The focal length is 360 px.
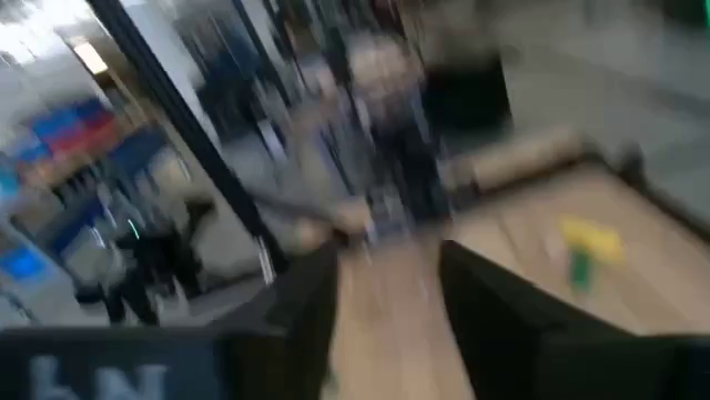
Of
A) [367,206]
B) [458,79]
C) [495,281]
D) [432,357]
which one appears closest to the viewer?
[495,281]

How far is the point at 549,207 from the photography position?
68.0 cm

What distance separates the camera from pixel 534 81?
2.959 m

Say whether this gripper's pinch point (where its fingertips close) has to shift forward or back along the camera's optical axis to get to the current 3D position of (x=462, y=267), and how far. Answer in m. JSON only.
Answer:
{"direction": "back", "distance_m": 0.025}

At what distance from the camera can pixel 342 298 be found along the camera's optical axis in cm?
71.2

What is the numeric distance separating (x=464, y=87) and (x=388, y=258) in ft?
6.693

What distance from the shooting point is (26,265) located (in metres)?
2.646

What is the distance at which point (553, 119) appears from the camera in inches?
94.75

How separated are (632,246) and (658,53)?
2.907 m

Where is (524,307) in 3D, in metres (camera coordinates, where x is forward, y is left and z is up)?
(0.064, -0.031, -0.020)

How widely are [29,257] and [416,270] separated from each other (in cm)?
323.1

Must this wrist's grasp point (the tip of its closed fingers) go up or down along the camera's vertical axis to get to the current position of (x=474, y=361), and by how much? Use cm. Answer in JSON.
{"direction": "down", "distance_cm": 1.9}

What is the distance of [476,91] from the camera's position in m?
2.455

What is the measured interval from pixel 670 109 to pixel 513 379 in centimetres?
271.6

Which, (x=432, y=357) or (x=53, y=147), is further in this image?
(x=53, y=147)

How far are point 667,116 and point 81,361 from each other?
2.699 meters

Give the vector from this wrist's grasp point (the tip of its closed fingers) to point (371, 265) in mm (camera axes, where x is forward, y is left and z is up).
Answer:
(648, -26, -127)

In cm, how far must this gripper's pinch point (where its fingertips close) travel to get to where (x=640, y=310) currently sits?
53.5

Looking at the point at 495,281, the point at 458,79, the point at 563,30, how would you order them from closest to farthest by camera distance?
the point at 495,281
the point at 458,79
the point at 563,30

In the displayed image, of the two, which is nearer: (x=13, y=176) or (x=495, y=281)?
(x=495, y=281)

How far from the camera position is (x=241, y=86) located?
82.50 inches

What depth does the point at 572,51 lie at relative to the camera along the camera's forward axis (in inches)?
123.17

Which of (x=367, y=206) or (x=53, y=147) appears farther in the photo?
(x=53, y=147)

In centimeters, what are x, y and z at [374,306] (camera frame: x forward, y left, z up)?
(66.2, -3.8, -20.4)

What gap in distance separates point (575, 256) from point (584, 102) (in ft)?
7.703

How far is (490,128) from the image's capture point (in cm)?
258.7

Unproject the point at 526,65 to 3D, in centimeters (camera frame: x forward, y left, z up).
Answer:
(328.7, -160.6, 121.9)
